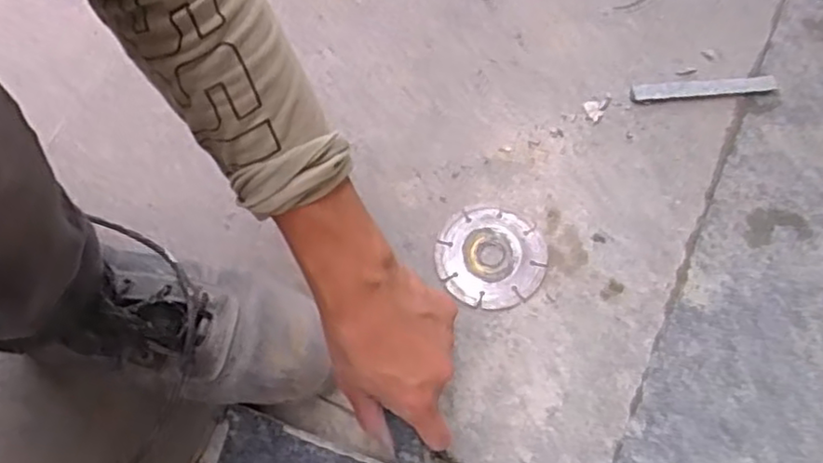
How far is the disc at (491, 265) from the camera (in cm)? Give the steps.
Endpoints: (434, 258), (548, 258)
Physical size ≈ 10.3 cm
Size in the image = 548 - 434 = 114 px
Focal length ≈ 670 px
Distance = focal length × physical size / size in the image = 670 × 10.3 / 114 = 60.5 cm
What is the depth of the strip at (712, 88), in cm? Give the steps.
Endpoints: (630, 94), (777, 83)
Physical size ≈ 14.3 cm
Size in the image = √((777 - 630)² + (94 - 83)²) = 147 px
Distance = focal length × physical size / size in the image = 670 × 14.3 / 147 = 65.2 cm
